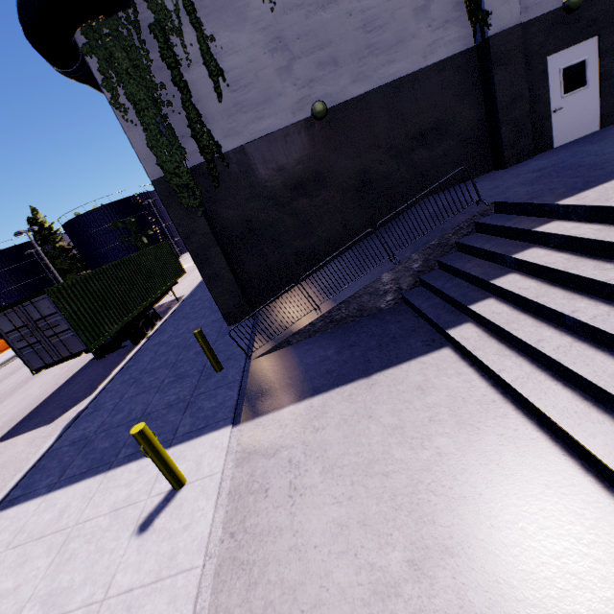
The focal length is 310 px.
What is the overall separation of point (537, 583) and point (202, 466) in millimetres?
4261

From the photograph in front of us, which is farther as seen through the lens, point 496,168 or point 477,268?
point 496,168

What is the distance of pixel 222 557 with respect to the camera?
11.5 ft

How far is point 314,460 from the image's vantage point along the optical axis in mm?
4230

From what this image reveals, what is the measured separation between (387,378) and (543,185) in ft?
17.6

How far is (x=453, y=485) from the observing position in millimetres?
3260

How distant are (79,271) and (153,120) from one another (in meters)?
58.8

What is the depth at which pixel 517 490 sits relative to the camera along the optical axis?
3000 millimetres

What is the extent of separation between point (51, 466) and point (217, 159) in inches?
343

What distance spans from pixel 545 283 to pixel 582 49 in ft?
29.9

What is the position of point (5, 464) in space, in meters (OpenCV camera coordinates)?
(-7.94, 4.15, 8.08)

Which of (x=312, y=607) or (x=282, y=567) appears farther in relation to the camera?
(x=282, y=567)

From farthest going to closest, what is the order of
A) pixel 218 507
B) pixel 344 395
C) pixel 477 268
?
pixel 477 268, pixel 344 395, pixel 218 507

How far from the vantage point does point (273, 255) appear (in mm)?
10289

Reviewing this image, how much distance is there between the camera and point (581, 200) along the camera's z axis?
4.96 metres

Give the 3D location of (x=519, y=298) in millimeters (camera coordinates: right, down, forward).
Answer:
(3245, -125, 4688)

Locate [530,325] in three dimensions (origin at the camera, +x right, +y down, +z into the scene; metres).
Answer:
(3.13, 0.26, 4.31)

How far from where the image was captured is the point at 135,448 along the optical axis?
602 centimetres

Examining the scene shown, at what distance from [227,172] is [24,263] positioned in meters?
65.3

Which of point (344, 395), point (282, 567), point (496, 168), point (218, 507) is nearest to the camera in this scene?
point (282, 567)

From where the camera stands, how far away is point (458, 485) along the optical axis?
10.6 ft

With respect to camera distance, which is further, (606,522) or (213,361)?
(213,361)

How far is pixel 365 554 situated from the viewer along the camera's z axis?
3000 mm
